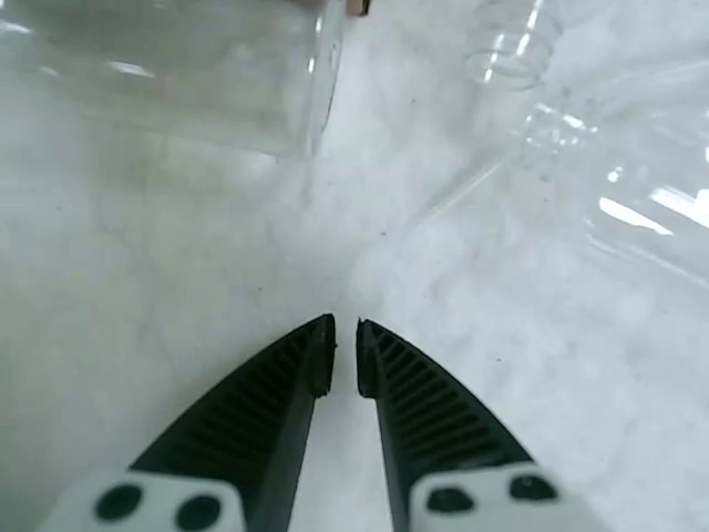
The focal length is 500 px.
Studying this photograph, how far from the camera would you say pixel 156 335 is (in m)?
0.137

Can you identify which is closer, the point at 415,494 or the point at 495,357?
the point at 415,494

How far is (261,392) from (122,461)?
62 mm

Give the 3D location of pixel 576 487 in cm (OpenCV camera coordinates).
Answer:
(6.0, 6.1, 14.0)

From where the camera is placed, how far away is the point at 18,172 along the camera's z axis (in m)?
0.135

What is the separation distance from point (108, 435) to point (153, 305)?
3.7 cm

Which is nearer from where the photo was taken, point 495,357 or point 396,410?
point 396,410

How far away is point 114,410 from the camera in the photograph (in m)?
0.137

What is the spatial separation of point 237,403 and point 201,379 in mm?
42

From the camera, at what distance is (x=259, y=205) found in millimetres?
137

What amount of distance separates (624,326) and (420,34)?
0.324 feet

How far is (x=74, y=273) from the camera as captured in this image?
136 millimetres

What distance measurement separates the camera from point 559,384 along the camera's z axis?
140 millimetres

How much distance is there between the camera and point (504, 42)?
0.454ft

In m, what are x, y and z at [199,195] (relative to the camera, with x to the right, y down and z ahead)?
(-0.044, -0.019, 0.137)

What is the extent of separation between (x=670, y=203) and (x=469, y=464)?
0.337 feet

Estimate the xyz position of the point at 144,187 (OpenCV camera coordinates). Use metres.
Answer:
(-0.059, -0.021, 0.137)

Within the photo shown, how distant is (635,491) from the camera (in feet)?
0.461

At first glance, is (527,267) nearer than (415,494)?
No

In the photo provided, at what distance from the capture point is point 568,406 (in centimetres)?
14.0

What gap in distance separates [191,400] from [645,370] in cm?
12.6
